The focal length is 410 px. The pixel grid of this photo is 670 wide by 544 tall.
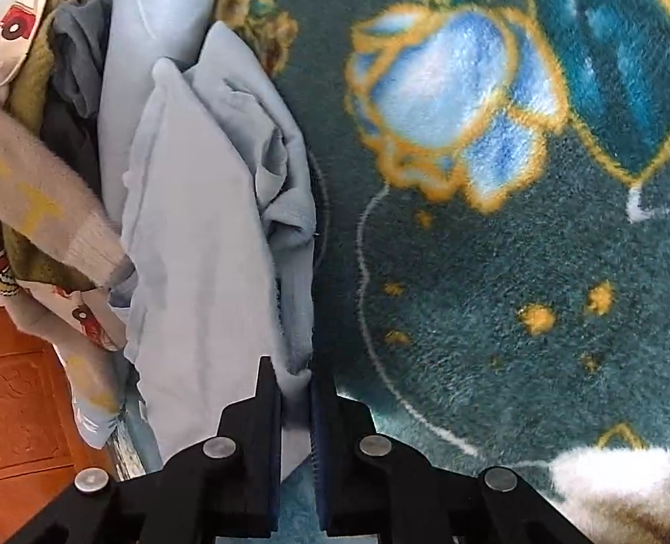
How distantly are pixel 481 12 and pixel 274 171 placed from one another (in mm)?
100

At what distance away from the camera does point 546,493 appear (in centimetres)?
10.4

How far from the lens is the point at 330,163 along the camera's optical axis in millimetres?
161

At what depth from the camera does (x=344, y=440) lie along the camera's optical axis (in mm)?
86

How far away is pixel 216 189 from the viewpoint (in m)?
0.17

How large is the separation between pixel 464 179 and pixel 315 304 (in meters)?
0.09

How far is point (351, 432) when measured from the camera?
9.0cm

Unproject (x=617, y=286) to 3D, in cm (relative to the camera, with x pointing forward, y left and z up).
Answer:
(8.5, -7.2, -0.4)

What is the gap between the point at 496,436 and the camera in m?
0.12

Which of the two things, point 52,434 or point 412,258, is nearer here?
point 412,258

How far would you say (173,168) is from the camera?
0.619 feet

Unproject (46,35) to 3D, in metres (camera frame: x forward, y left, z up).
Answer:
(0.229, 0.229, 0.194)

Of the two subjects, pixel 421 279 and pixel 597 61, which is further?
pixel 421 279

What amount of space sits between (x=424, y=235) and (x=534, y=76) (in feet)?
0.20

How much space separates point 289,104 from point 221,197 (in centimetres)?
5.3

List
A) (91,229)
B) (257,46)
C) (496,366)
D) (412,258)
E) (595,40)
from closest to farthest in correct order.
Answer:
1. (595,40)
2. (496,366)
3. (412,258)
4. (257,46)
5. (91,229)

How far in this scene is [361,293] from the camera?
0.16m

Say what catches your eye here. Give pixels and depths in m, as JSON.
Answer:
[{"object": "garment", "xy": [197, 230], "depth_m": 0.181}]
